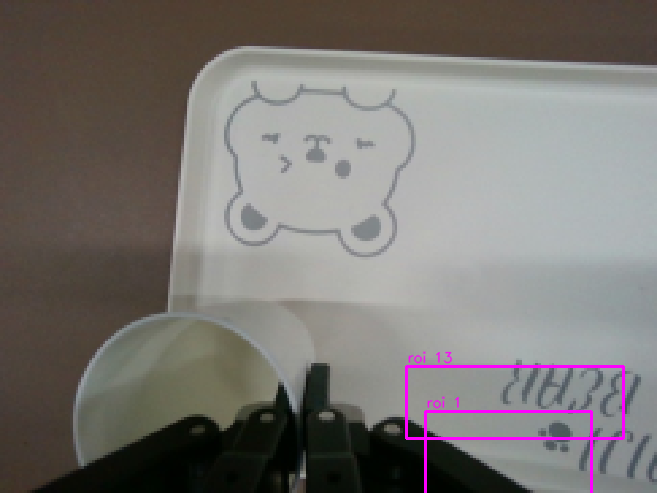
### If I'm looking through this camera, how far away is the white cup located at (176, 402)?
Approximately 0.171 m.

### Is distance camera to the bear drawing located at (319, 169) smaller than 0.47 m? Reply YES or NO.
YES.

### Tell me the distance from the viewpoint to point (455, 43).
Approximately 0.211 m.

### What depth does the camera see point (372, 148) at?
Approximately 0.213 m.

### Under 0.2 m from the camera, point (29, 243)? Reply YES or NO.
NO.

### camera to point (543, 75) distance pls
Approximately 0.200 m.

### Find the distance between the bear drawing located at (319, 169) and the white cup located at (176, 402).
Approximately 0.133 m.

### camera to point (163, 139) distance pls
Approximately 0.229 m.

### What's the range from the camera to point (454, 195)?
Approximately 0.209 m.

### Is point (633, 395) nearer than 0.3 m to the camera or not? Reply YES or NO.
YES.

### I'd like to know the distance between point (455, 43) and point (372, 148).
Approximately 0.072 m.

